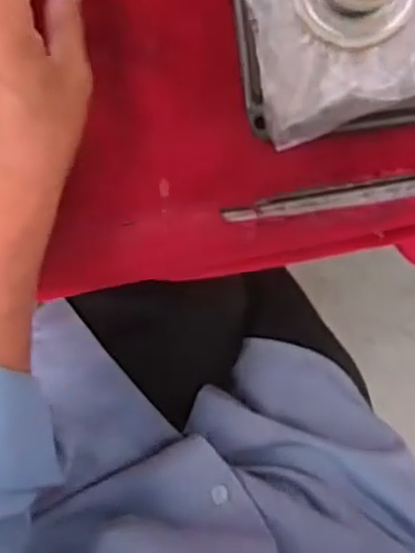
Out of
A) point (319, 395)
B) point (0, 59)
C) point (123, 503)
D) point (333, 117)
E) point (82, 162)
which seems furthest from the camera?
point (319, 395)

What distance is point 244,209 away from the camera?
406mm

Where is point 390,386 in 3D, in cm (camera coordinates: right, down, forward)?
(26.4, 15.8, 109.3)

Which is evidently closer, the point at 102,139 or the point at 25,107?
the point at 25,107

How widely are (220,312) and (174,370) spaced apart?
0.200 feet

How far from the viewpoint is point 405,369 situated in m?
1.083

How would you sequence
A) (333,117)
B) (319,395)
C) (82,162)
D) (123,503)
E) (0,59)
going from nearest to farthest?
(0,59) → (333,117) → (82,162) → (123,503) → (319,395)

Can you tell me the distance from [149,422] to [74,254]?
150mm

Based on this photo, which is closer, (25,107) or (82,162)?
(25,107)

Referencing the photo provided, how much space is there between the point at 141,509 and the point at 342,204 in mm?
238

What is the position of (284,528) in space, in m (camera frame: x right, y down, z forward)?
(0.045, 0.152, 0.458)

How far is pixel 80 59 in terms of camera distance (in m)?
0.368

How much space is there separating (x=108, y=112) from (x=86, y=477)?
0.806 ft

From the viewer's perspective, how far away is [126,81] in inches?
15.73

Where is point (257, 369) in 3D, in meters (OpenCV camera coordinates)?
(0.036, 0.068, 0.544)

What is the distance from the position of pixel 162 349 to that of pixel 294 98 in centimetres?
21.5

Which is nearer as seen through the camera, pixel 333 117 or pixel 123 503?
pixel 333 117

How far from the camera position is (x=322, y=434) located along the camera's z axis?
528 millimetres

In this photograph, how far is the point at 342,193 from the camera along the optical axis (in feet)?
1.315

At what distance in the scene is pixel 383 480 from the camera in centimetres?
53.2

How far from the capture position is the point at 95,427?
1.614 feet

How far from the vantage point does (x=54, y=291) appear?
40.5cm

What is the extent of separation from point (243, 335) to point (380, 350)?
1.900 feet
